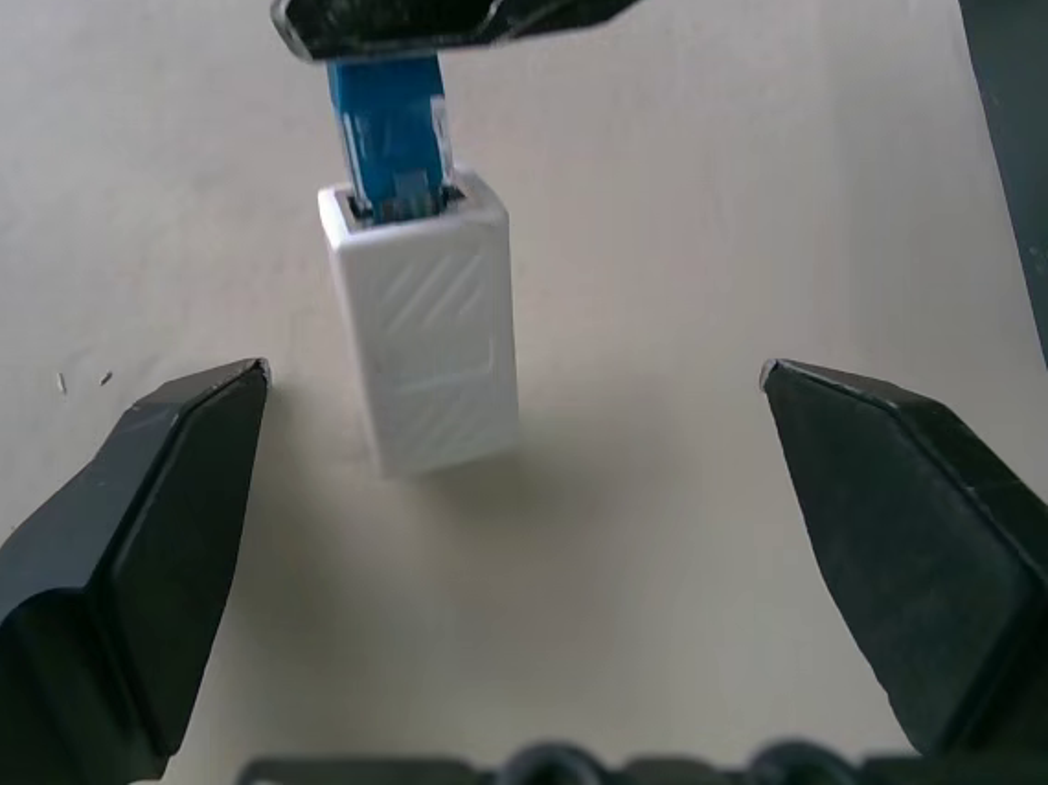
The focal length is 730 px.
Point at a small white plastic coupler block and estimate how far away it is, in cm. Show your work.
Position in the image: (425, 287)
Endpoints: (348, 336), (509, 301)
Span in the image = √((509 − 348)² + (336 − 301)²) = 165 px
Actual span ≈ 2.0 cm
Depth = focal length × actual span ÷ span in the image = 730 × 2.0 ÷ 165 = 8.8 cm
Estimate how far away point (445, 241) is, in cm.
8.4
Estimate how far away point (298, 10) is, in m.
0.065
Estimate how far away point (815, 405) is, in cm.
9.0
